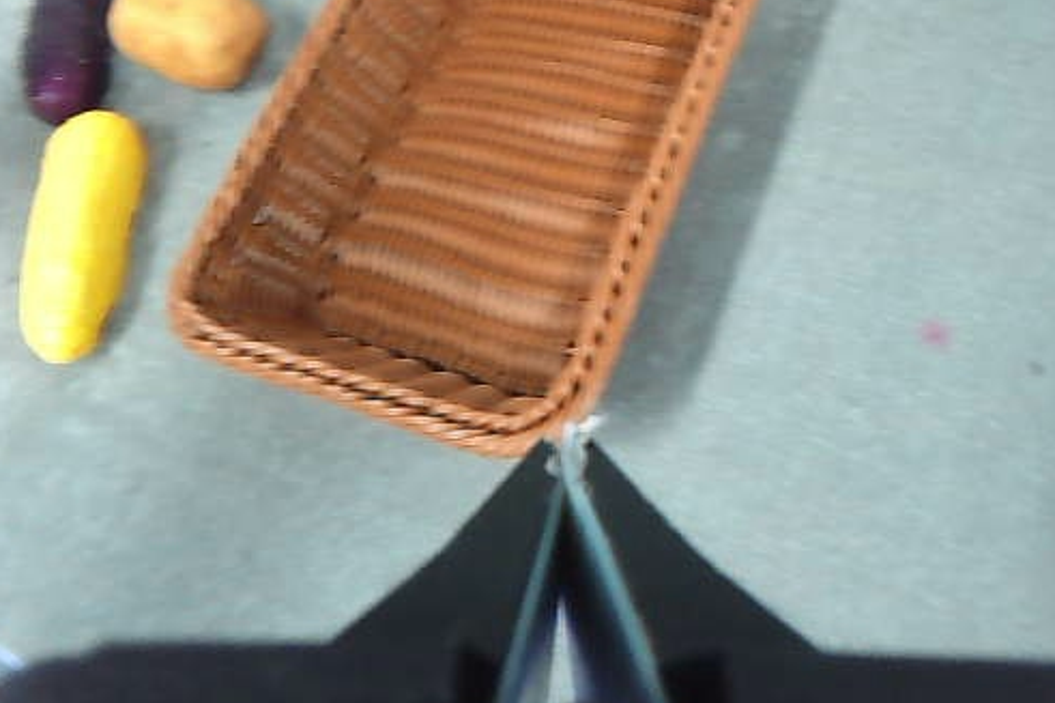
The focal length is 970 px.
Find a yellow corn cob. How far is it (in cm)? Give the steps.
Location: (91, 183)
Endpoints: (54, 362), (103, 113)
Size in pixels = √((103 - 54)² + (362 - 113)²) = 254 px
Real size ≈ 12.8 cm
Distance = focal length × real size / size in pixels = 970 × 12.8 / 254 = 48.9 cm
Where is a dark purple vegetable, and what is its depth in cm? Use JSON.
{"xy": [67, 59], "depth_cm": 52.7}
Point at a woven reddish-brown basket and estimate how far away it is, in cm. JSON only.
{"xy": [435, 226], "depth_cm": 45.2}
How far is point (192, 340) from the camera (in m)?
0.382
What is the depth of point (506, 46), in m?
0.490
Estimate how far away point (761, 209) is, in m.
0.421
